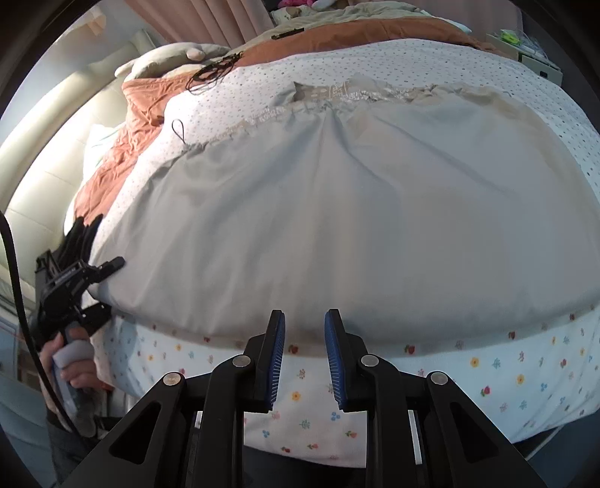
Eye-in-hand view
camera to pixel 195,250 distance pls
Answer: 22.8 centimetres
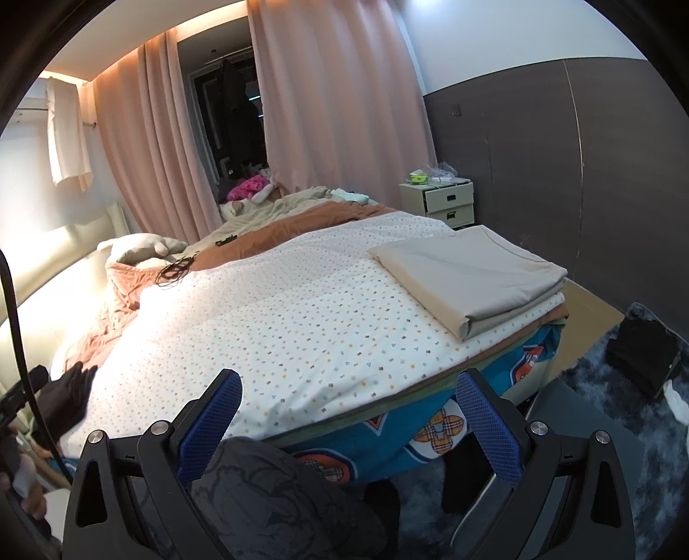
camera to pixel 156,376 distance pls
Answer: 51.2 centimetres
